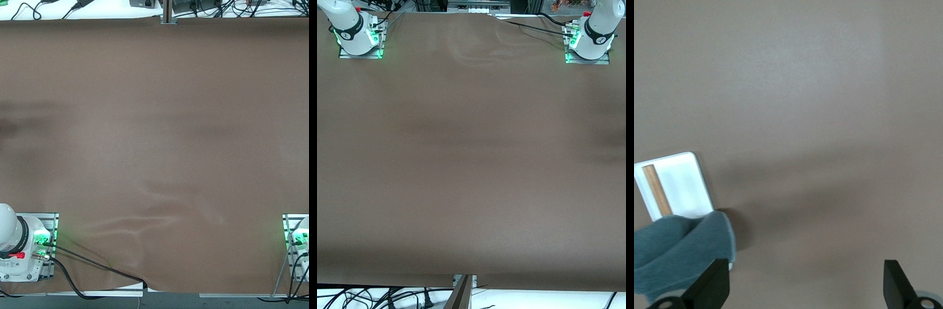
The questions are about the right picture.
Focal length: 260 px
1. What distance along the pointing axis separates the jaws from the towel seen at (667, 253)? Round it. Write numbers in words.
twenty centimetres
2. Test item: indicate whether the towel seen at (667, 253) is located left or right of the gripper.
left
